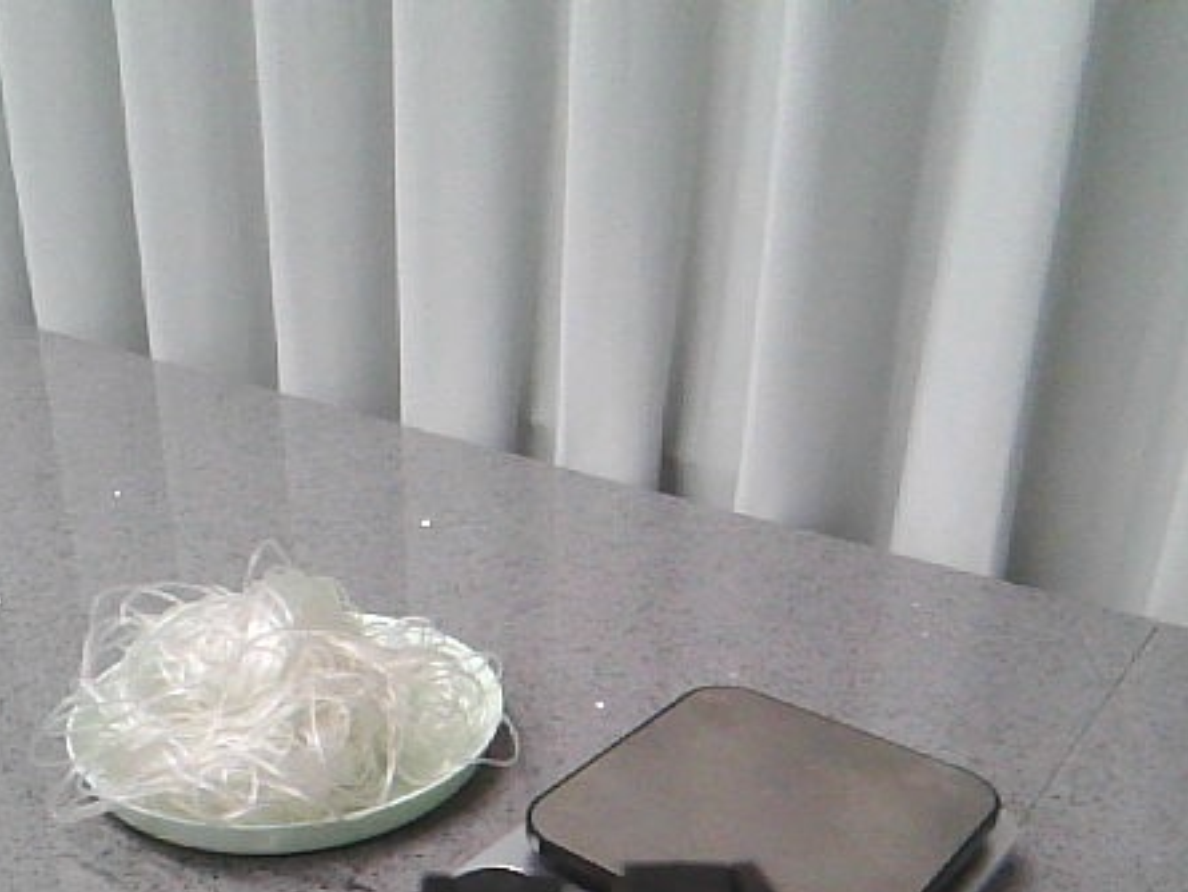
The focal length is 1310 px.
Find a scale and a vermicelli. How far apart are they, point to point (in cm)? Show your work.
Scale: pixel (770, 815), depth ≈ 48.4 cm
Vermicelli: pixel (262, 701), depth ≈ 50.8 cm
Gap across the image ≈ 19.6 cm
Depth gap = 50.8 - 48.4 = 2.4 cm
Distance = √(gap across the image² + depth gap²) = √(19.6² + 2.4²) = 19.7 cm
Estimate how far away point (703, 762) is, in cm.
51.3
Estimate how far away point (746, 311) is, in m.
0.828
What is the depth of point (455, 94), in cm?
87.4
